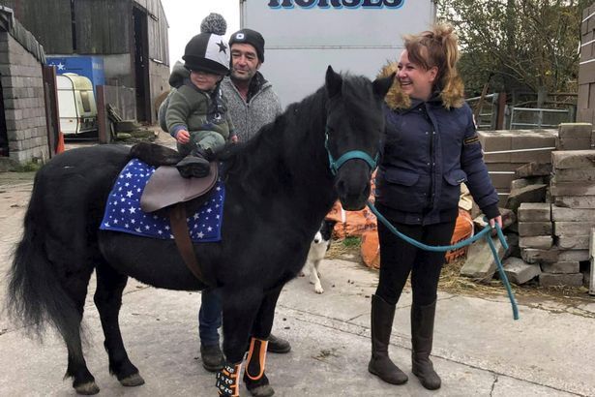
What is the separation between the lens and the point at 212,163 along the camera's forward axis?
2.49m

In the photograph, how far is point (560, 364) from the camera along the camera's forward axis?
3.04 meters

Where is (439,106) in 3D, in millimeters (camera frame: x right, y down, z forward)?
(762, -490, 2711)

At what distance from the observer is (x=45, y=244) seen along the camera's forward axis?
2656 mm

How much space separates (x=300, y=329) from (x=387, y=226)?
1257 mm

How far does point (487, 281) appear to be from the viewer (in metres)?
4.41

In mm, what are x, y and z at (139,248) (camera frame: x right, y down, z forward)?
(-767, 242, 2459)

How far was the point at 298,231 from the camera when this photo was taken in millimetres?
2363

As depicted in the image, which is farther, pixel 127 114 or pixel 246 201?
pixel 127 114

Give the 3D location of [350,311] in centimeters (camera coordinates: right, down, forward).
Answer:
(41, 88, 394)

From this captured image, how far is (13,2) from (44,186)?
75.5ft

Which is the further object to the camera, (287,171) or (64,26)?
(64,26)

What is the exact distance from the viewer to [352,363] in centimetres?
314

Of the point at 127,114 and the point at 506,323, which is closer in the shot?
the point at 506,323

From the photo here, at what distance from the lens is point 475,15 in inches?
586

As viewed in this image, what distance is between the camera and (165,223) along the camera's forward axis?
242cm

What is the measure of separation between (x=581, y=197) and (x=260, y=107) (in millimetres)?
2848

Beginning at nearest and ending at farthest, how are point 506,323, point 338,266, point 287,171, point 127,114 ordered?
point 287,171 → point 506,323 → point 338,266 → point 127,114

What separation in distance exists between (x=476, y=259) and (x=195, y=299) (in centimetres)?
248

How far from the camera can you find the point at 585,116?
18.5 feet

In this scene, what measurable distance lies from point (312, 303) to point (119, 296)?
66.3 inches

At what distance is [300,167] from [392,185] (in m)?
0.70

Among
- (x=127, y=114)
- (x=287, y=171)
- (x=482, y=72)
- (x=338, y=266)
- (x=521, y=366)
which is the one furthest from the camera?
(x=127, y=114)
